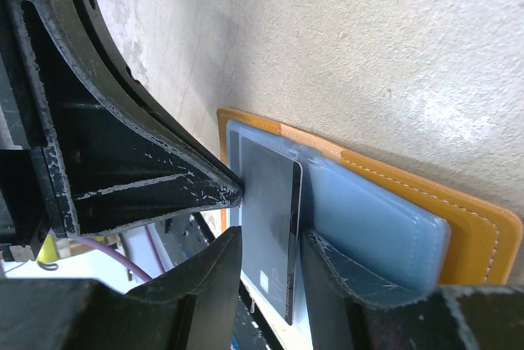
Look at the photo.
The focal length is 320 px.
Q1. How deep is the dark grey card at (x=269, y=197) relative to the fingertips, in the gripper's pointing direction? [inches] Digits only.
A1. 0.7

